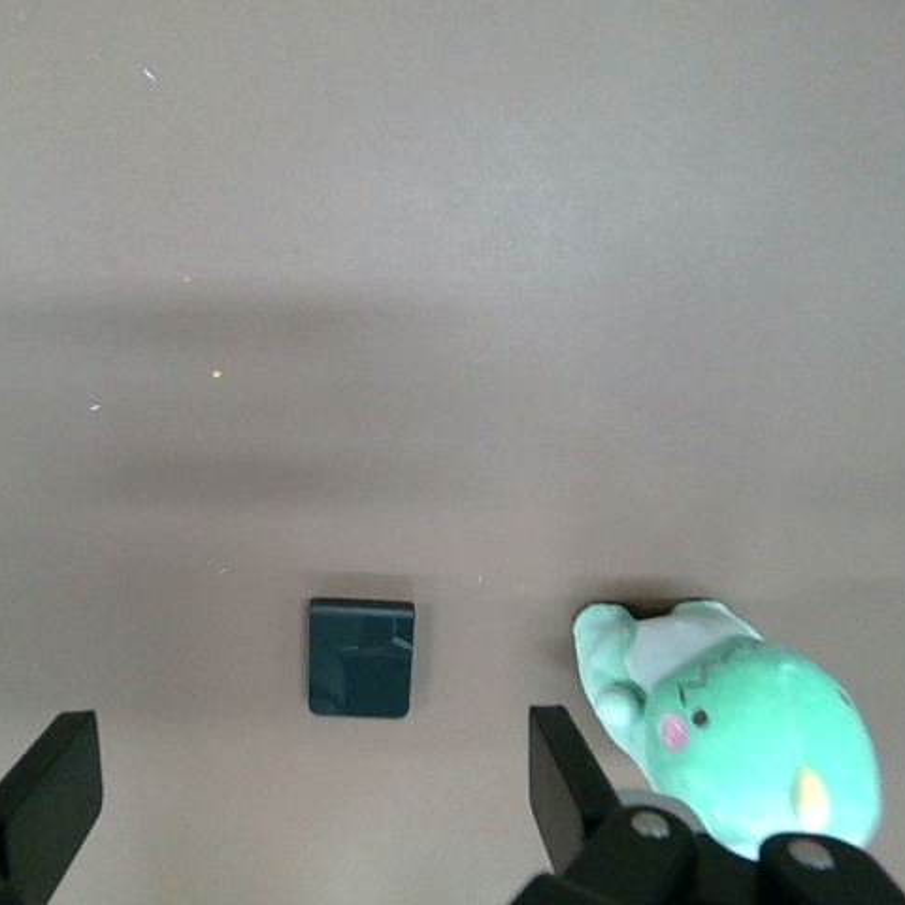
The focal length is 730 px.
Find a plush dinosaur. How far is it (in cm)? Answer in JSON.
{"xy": [732, 724], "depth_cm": 33.6}
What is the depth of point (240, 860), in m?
0.56
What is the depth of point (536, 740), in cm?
14.3
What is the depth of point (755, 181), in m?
0.42
